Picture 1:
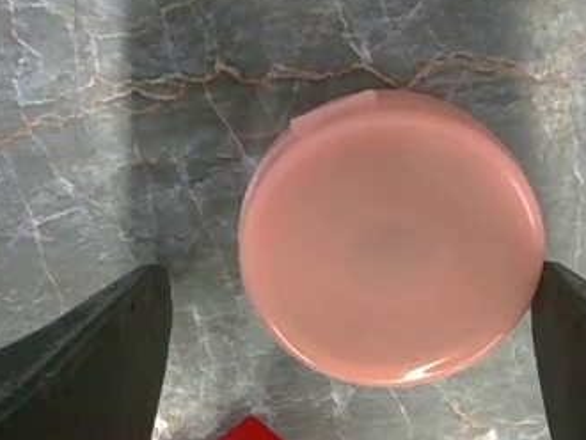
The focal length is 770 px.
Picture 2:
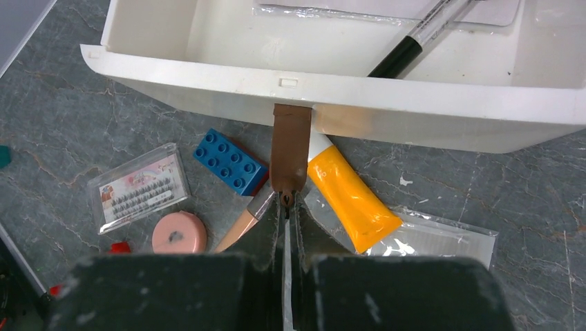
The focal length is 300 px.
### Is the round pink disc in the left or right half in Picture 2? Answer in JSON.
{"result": "left"}

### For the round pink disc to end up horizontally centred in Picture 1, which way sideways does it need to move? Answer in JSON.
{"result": "left"}

